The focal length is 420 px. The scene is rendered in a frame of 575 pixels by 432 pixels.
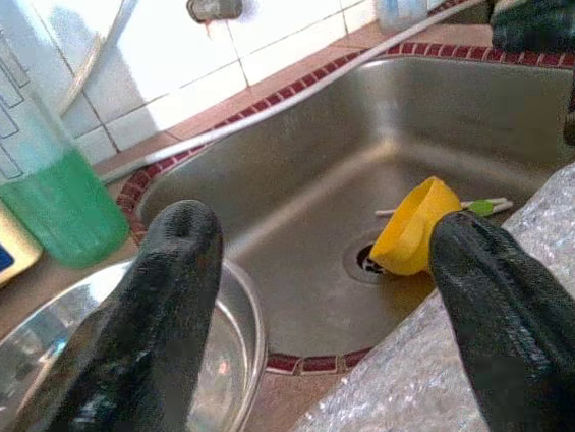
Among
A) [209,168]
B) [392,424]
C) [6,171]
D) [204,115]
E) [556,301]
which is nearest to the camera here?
[556,301]

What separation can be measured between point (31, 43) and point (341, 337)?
0.42 metres

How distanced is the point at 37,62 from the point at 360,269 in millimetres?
396

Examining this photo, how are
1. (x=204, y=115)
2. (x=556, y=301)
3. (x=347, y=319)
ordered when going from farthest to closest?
(x=204, y=115) > (x=347, y=319) > (x=556, y=301)

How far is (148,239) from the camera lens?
8.6 centimetres

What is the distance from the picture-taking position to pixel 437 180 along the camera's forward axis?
407mm

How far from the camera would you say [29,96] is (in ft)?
0.87

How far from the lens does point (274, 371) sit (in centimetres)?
20.9

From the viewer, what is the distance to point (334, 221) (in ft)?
1.70

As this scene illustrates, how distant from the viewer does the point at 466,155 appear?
0.53 metres

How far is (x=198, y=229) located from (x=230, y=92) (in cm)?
48.6

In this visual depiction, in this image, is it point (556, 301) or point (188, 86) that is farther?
point (188, 86)

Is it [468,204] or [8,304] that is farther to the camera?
[468,204]

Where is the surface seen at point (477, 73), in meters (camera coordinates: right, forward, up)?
(0.222, 0.467, 0.166)

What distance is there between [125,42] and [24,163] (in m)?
0.24

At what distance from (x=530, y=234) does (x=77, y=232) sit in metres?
0.29

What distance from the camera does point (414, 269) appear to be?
39.8cm

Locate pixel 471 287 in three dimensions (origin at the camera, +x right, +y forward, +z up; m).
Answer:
(0.037, 0.081, -0.014)

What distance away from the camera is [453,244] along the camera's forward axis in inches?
3.59

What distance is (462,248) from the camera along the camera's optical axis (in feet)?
0.28

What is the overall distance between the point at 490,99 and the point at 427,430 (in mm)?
428

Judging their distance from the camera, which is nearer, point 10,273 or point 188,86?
point 10,273

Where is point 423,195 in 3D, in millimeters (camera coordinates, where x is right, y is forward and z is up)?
(141, 420, 22)
